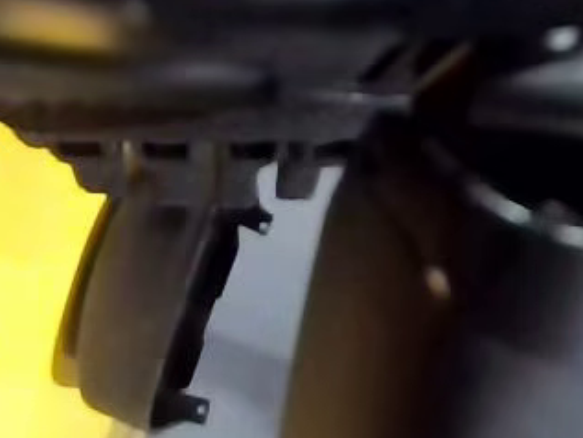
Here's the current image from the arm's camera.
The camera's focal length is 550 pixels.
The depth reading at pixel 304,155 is 99 millimetres.
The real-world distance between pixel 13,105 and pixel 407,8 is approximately 45 millimetres.
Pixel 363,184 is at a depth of 59 millimetres.
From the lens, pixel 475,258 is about 47 millimetres away.
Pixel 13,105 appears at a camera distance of 63 millimetres.
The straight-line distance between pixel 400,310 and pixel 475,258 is 8 millimetres.
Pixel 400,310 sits 51 millimetres from the camera.
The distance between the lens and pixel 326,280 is 62 millimetres.
